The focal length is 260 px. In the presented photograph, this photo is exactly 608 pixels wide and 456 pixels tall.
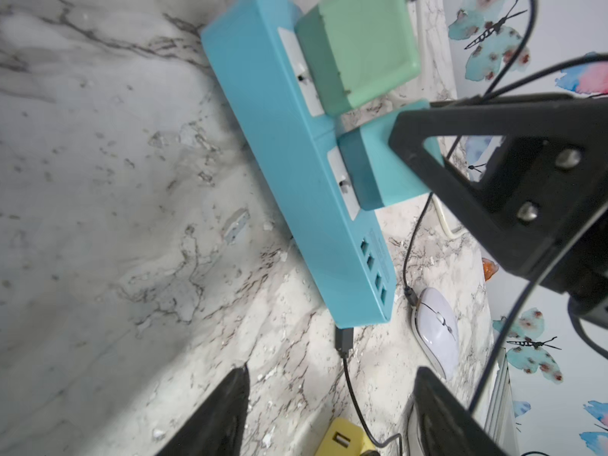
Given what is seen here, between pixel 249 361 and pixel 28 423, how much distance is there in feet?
0.24

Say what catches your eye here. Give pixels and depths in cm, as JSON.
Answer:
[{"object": "white wireless mouse", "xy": [436, 332], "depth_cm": 23.6}, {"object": "blue power strip", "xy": [286, 158], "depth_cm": 11.9}]

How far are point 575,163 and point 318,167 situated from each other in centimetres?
9.2

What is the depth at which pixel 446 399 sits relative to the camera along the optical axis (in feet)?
0.23

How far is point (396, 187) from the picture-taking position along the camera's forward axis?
0.12 meters

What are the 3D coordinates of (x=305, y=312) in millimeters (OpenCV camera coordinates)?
(2, 49, 158)

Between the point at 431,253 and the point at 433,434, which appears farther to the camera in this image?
the point at 431,253

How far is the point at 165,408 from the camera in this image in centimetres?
10.7

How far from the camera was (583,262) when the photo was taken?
0.266ft

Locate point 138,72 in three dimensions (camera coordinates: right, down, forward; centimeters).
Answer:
(-6.5, -5.8, 11.0)

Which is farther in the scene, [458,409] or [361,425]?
[361,425]

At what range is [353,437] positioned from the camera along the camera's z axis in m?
0.15

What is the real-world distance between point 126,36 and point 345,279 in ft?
0.45

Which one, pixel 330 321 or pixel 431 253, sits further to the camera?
pixel 431 253

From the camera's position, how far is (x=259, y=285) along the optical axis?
0.14 m

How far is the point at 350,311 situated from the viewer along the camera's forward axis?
14.6cm

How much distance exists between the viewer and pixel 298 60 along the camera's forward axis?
0.364 feet

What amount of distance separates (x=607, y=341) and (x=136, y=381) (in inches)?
27.08
